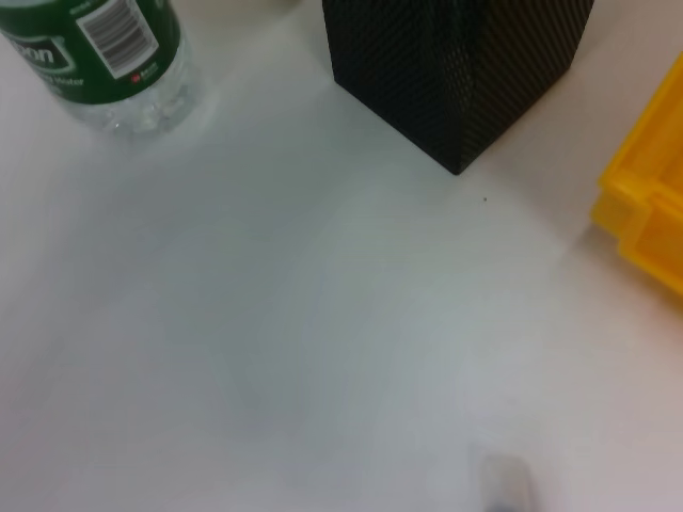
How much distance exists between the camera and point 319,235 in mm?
253

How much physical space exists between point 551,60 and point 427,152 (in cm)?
5.6

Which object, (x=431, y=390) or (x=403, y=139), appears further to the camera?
(x=403, y=139)

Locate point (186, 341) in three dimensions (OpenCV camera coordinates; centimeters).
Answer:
(-6.1, 3.1, 24.2)

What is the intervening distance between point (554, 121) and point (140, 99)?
16.5 cm

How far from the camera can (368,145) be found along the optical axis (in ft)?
0.874

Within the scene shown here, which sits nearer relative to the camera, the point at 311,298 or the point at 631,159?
the point at 631,159

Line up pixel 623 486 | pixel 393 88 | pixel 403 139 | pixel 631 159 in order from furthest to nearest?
1. pixel 403 139
2. pixel 393 88
3. pixel 623 486
4. pixel 631 159

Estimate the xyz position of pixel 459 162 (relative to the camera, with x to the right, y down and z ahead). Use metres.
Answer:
(0.042, -0.036, 0.248)

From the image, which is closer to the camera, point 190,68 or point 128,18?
point 128,18

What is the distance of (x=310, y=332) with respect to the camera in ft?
0.785

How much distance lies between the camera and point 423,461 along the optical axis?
8.64 inches

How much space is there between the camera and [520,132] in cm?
26.3

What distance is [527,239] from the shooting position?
246mm

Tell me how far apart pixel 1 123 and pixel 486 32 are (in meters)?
0.216

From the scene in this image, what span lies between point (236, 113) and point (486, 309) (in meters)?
0.134

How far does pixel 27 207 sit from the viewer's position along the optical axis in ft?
0.882

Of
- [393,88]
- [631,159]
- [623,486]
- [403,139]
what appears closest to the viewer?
[631,159]

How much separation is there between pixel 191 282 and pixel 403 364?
0.287 ft

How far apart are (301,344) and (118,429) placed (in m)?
0.071

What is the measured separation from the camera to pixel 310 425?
22.7 centimetres

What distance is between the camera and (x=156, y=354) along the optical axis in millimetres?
241

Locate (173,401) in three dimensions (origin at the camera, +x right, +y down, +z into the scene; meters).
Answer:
(-0.063, 0.052, 0.234)
